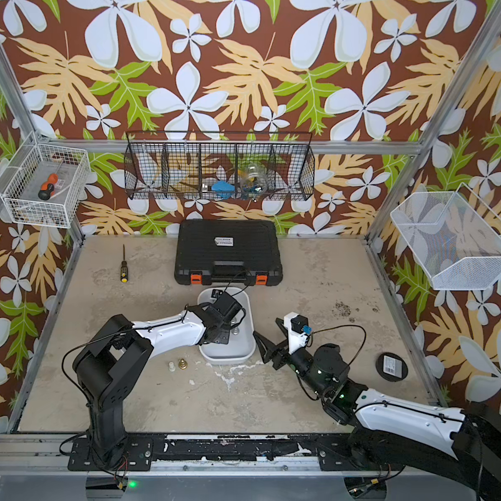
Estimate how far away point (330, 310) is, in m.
1.023
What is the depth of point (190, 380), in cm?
87.5
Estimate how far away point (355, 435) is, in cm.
67.3
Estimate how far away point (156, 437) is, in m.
0.784
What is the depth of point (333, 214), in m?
1.191
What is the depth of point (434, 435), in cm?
47.8
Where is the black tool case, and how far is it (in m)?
(214, 251), 1.103 m
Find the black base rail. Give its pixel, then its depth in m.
(332, 452), 0.726 m
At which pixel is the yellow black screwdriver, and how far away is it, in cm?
(124, 266), 111.2 cm
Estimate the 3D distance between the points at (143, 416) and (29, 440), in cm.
29.5
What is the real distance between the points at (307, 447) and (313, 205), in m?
0.805
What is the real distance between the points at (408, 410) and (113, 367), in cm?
50.8
